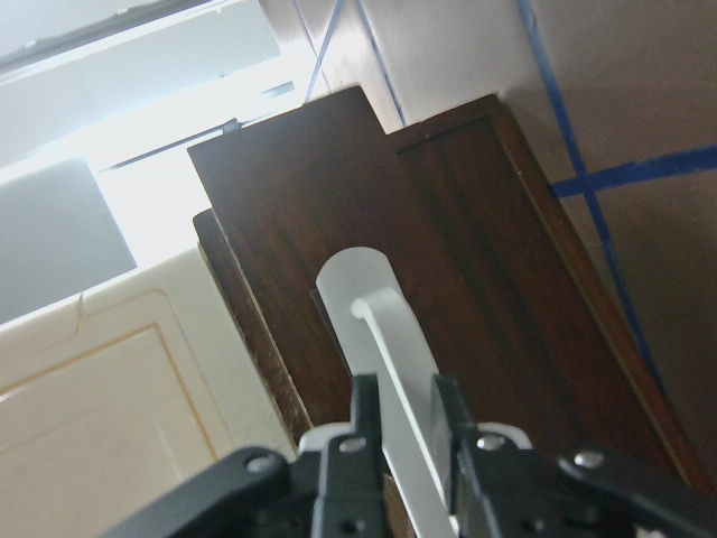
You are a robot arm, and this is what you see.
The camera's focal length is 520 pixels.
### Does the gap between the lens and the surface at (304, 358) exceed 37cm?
No.

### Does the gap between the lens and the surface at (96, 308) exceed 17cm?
Yes.

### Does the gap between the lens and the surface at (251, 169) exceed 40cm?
No.

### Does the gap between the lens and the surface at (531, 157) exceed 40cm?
No.

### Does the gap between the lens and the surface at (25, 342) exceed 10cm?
Yes.

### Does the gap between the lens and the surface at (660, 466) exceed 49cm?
No.

